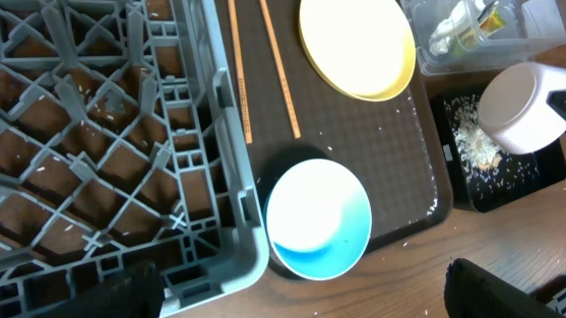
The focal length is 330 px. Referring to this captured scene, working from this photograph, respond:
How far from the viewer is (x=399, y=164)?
44.1 cm

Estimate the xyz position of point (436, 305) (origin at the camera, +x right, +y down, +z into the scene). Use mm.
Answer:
(206, 196, 429)

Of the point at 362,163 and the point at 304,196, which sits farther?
the point at 362,163

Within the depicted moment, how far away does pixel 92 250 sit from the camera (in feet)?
0.92

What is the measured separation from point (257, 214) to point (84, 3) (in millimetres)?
248

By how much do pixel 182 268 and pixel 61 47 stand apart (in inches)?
8.25

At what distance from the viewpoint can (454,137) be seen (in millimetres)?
449

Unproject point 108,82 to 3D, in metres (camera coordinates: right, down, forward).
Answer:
(-0.153, -0.067, 0.296)

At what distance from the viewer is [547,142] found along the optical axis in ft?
1.21

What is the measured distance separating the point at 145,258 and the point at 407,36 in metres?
0.44

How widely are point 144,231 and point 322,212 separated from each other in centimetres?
18.3

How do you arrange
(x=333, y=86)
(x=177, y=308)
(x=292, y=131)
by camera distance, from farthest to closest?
(x=333, y=86)
(x=292, y=131)
(x=177, y=308)

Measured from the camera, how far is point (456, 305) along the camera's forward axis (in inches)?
3.42

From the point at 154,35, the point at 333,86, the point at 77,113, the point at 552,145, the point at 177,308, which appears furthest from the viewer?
the point at 552,145

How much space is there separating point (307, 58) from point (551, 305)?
54.4cm

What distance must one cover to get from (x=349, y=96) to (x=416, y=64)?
0.14 metres

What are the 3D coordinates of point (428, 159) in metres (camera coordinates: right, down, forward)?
(0.209, 0.000, 0.463)

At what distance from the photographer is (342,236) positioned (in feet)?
1.20

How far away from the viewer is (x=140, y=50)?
0.30 m

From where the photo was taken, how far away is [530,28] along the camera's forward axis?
60.9 centimetres

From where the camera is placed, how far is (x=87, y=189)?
11.46 inches

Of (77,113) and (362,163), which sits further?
(362,163)

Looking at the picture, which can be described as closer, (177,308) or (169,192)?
(177,308)
